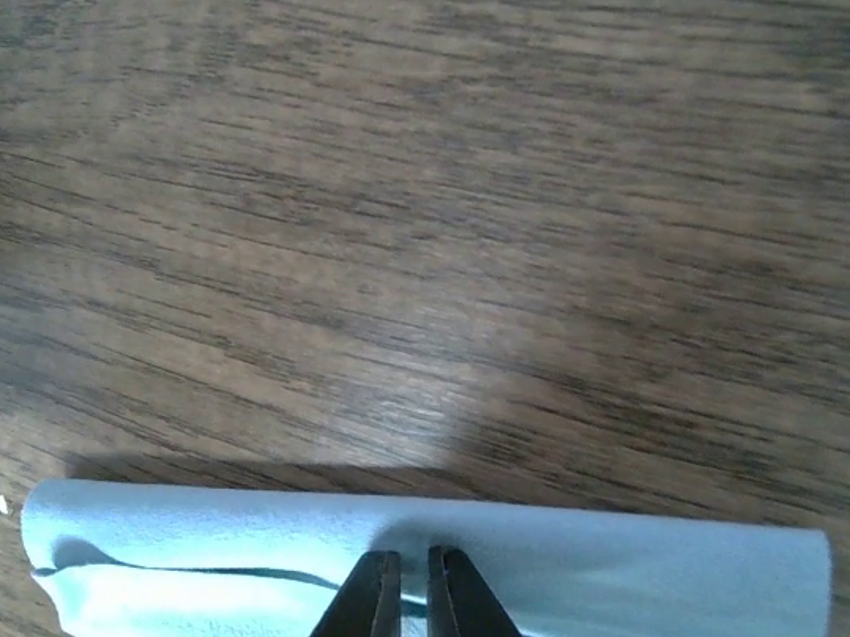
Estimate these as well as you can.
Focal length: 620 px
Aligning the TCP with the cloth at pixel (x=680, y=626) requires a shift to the right.
